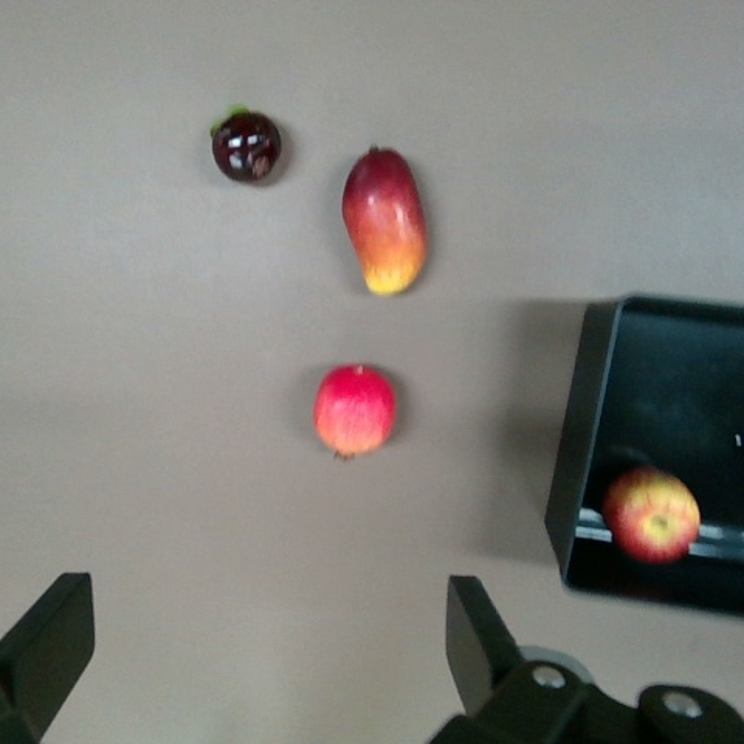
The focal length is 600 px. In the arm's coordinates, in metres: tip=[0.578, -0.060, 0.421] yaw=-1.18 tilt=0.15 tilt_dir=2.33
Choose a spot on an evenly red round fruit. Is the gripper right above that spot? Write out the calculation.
Evenly red round fruit: pixel (355, 409)
Going straight down, the gripper lands at: (354, 391)
Offset right in the image ≈ 0.001 m
Offset up in the image ≈ -0.016 m
Image right, in the arm's axes = (cos(yaw), sin(yaw)) = (cos(-1.18), sin(-1.18)) = (0.381, -0.925)
Image up, in the arm's axes = (-sin(yaw), cos(yaw)) = (0.925, 0.381)
Move = offset right × image right + offset up × image up = 0.001 × (0.381, -0.925) + (-0.016) × (0.925, 0.381) = (-0.014, -0.007) m
New position = tip + move = (0.578, -0.060) + (-0.014, -0.007) = (0.564, -0.067) m
Distance to move = √((-0.014)² + (-0.007)²) = 0.016 m
Lined up (within 0.02 m)? 0.016 < 0.02, so yes
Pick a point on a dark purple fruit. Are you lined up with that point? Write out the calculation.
Dark purple fruit: pixel (248, 148)
Going straight down, the gripper lands at: (354, 391)
Offset right in the image ≈ -0.089 m
Offset up in the image ≈ 0.207 m
Image right, in the arm's axes = (cos(yaw), sin(yaw)) = (cos(-1.18), sin(-1.18)) = (0.381, -0.925)
Image up, in the arm's axes = (-sin(yaw), cos(yaw)) = (0.925, 0.381)
Move = offset right × image right + offset up × image up = -0.089 × (0.381, -0.925) + 0.207 × (0.925, 0.381) = (0.158, 0.161) m
New position = tip + move = (0.578, -0.060) + (0.158, 0.161) = (0.736, 0.101) m
Distance to move = √(0.158² + 0.161²) = 0.226 m
Lined up (within 0.02 m)? 0.226 ≥ 0.02, so no
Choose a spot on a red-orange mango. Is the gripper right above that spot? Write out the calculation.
Red-orange mango: pixel (385, 219)
Going straight down, the gripper lands at: (354, 391)
Offset right in the image ≈ 0.026 m
Offset up in the image ≈ 0.143 m
Image right, in the arm's axes = (cos(yaw), sin(yaw)) = (cos(-1.18), sin(-1.18)) = (0.381, -0.925)
Image up, in the arm's axes = (-sin(yaw), cos(yaw)) = (0.925, 0.381)
Move = offset right × image right + offset up × image up = 0.026 × (0.381, -0.925) + 0.143 × (0.925, 0.381) = (0.142, 0.030) m
New position = tip + move = (0.578, -0.060) + (0.142, 0.030) = (0.720, -0.030) m
Distance to move = √(0.142² + 0.030²) = 0.145 m
Lined up (within 0.02 m)? 0.145 ≥ 0.02, so no
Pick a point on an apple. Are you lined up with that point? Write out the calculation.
Apple: pixel (653, 515)
Going straight down, the gripper lands at: (354, 391)
Offset right in the image ≈ 0.248 m
Offset up in the image ≈ -0.104 m
Image right, in the arm's axes = (cos(yaw), sin(yaw)) = (cos(-1.18), sin(-1.18)) = (0.381, -0.925)
Image up, in the arm's axes = (-sin(yaw), cos(yaw)) = (0.925, 0.381)
Move = offset right × image right + offset up × image up = 0.248 × (0.381, -0.925) + (-0.104) × (0.925, 0.381) = (-0.002, -0.269) m
New position = tip + move = (0.578, -0.060) + (-0.002, -0.269) = (0.576, -0.329) m
Distance to move = √((-0.002)² + (-0.269)²) = 0.269 m
Lined up (within 0.02 m)? 0.269 ≥ 0.02, so no
